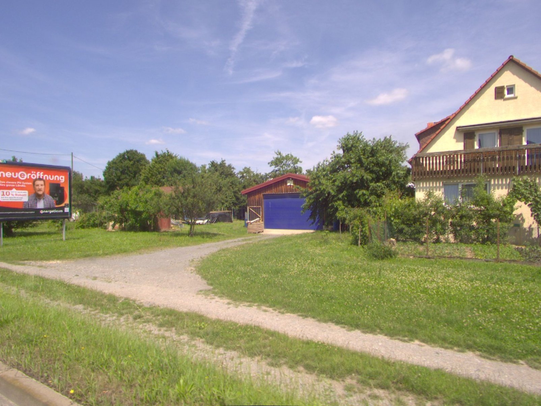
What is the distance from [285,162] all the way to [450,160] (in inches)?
1884

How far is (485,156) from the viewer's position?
16.6 meters

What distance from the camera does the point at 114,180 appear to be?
59282mm

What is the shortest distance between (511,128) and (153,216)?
73.5ft

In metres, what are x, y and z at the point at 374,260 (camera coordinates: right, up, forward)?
(3.54, -1.88, 11.38)

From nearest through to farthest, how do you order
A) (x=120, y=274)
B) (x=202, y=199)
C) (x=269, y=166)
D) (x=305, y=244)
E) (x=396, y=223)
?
1. (x=120, y=274)
2. (x=305, y=244)
3. (x=396, y=223)
4. (x=202, y=199)
5. (x=269, y=166)

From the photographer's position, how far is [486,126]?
60.1 ft

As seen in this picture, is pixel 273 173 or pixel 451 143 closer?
pixel 451 143

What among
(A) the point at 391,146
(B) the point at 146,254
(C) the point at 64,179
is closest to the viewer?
(B) the point at 146,254

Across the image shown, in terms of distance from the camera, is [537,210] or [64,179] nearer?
[537,210]

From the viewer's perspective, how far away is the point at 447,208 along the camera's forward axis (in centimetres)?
1616

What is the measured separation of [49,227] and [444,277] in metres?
29.7

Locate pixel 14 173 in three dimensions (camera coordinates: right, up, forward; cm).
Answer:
(-1279, 144, 1619)

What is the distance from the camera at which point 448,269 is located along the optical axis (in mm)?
9705

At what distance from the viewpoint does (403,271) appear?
30.1 feet

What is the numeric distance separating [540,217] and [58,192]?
78.0 feet

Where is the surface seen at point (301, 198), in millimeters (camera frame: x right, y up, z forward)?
(2344, 331, 25294)

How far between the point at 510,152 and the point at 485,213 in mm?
3278

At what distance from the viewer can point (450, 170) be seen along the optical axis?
56.8 feet

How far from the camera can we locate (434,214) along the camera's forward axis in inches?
704

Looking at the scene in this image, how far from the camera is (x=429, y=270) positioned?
383 inches

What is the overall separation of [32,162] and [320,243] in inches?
602

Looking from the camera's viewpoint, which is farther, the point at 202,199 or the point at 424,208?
the point at 202,199
